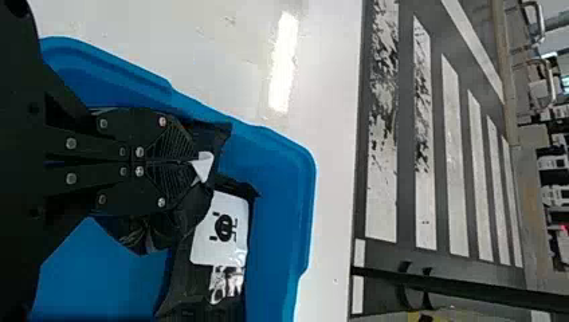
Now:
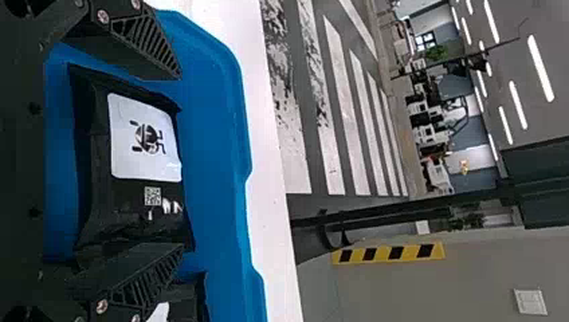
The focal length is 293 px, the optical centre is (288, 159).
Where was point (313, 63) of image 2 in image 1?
[421, 104]
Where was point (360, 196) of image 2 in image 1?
[455, 256]
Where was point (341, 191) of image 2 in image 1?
[432, 245]
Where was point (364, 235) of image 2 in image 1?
[453, 303]
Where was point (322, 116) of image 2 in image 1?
[422, 160]
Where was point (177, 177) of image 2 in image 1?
[242, 263]
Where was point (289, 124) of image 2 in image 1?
[382, 165]
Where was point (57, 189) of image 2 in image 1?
[151, 265]
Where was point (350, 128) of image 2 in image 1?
[455, 178]
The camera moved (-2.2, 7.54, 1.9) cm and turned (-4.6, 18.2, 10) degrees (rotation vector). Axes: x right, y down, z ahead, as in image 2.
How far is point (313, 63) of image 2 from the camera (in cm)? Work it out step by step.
Same point in image 1: (421, 104)
Lens distortion: small
With the camera's turn undone = (421, 104) rotated by (4.6, -18.2, -10) degrees = (309, 71)
Parallax in y = 71 - 63 = 8 px, too small to triangulate
Depth ≈ 289.4 cm
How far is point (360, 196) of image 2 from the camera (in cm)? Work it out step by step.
Same point in image 1: (455, 256)
Lens distortion: small
With the camera's turn undone = (455, 256) rotated by (4.6, -18.2, -10) degrees = (356, 202)
Parallax in y = 202 - 196 = 6 px, too small to triangulate
Depth ≈ 321.9 cm
